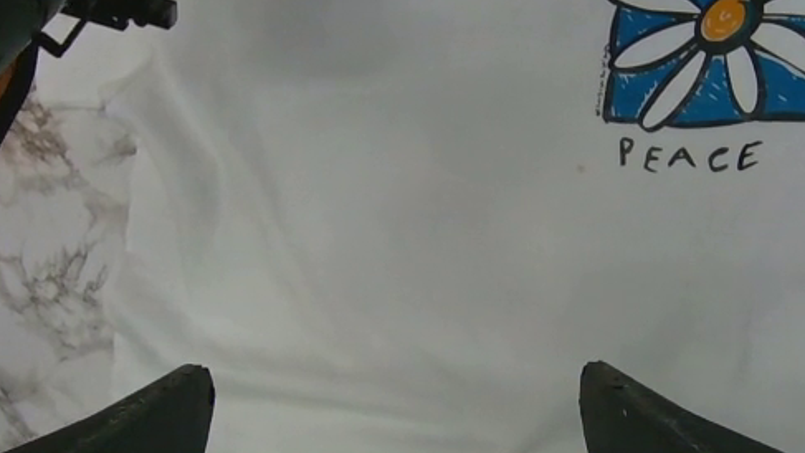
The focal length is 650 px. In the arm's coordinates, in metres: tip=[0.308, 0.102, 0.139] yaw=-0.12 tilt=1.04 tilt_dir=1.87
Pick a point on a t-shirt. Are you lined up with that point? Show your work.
T-shirt: at (478, 144)
Going straight down, the gripper lands at: (582, 352)
Offset right in the image ≈ -0.043 m
Offset up in the image ≈ 0.087 m
Image right, in the arm's axes = (cos(yaw), sin(yaw)) = (cos(-0.12), sin(-0.12)) = (0.993, -0.120)
Image up, in the arm's axes = (-sin(yaw), cos(yaw)) = (0.120, 0.993)
Move = offset right × image right + offset up × image up = -0.043 × (0.993, -0.120) + 0.087 × (0.120, 0.993) = (-0.032, 0.092) m
Target = tip + move = (0.308, 0.102) + (-0.032, 0.092) = (0.276, 0.194) m
Length of the move = √((-0.032)² + 0.092²) = 0.097 m
Lined up (within 0.02 m)? 0.097 ≥ 0.02, so no
